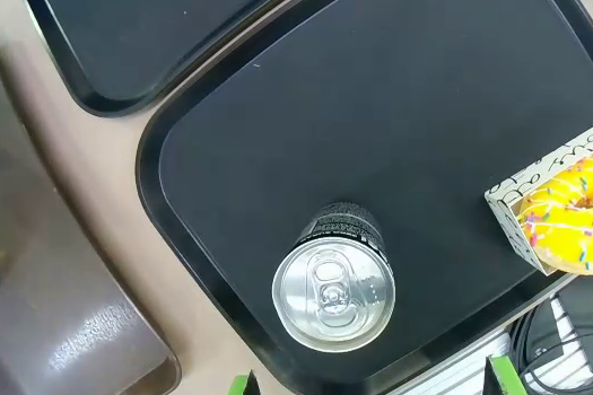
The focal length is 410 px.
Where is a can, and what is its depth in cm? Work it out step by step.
Position in the image: (333, 286)
Edge pixels: (272, 297), (389, 263)
Span in pixels = √((389 - 272)² + (297 - 263)²) = 122 px
Real span ≈ 5.1 cm
Depth = focal length × real span / span in pixels = 410 × 5.1 / 122 = 17.1 cm
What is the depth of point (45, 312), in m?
0.307
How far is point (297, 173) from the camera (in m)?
0.271
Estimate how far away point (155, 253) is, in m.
0.290
